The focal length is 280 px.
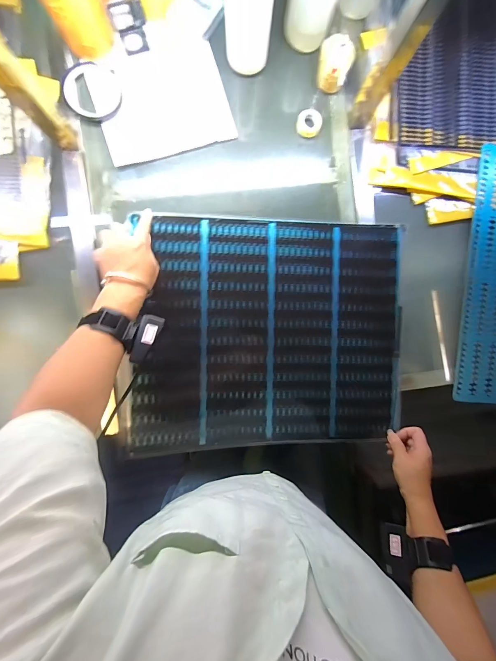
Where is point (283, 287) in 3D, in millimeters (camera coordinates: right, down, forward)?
(65, -77, 513)

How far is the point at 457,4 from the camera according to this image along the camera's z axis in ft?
1.58

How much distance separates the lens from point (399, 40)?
36.0 cm

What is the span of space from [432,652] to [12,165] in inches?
30.49

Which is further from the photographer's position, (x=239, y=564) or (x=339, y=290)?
(x=339, y=290)

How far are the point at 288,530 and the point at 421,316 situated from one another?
51.8 centimetres

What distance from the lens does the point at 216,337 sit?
511mm

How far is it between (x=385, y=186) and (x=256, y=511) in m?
0.56

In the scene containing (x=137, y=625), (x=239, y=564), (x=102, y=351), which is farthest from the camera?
(x=102, y=351)

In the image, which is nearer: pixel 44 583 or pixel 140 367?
pixel 44 583

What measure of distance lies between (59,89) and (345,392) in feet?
2.33

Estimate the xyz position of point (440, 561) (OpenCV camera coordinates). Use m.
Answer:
(0.270, 0.324, 0.376)

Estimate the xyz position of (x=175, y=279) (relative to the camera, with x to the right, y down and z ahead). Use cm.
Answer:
(-12.6, -8.9, 50.5)

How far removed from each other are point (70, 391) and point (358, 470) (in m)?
1.07

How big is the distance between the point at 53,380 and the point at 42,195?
34.7 cm

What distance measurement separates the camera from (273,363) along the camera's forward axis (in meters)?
0.52

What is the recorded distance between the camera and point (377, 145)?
50.9 centimetres

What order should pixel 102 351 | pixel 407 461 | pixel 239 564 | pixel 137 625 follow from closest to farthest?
pixel 137 625 → pixel 239 564 → pixel 102 351 → pixel 407 461

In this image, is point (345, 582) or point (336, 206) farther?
point (336, 206)

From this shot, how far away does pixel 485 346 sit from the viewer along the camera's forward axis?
528mm

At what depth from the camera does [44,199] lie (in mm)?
492

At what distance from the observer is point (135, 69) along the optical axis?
499 mm

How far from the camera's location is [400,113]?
1.656 ft
